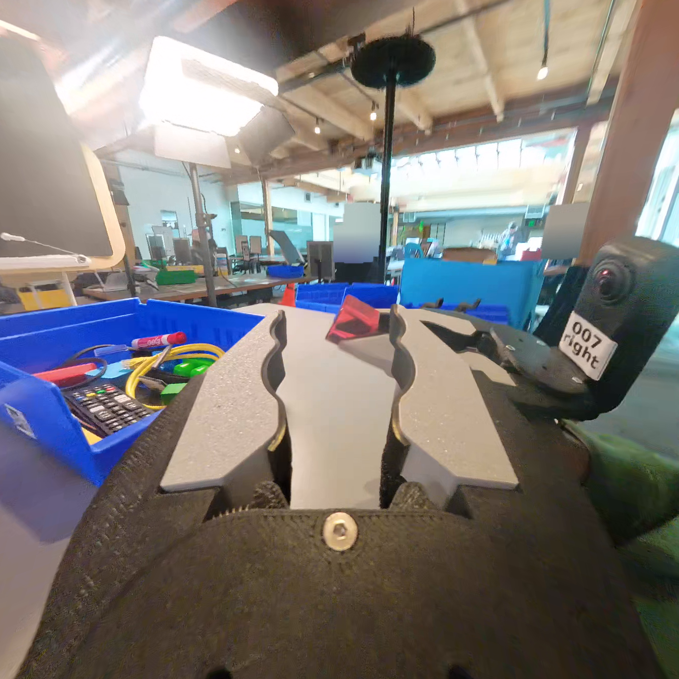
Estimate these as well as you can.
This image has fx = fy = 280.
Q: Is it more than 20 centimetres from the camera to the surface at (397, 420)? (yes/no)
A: No.
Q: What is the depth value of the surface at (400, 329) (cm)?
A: 11.8 centimetres.
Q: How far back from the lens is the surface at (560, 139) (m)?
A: 4.644 metres.
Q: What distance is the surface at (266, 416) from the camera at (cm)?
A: 7.7 centimetres.
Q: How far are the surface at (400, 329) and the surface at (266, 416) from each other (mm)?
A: 66 millimetres.
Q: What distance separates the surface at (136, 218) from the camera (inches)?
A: 195.5 inches.
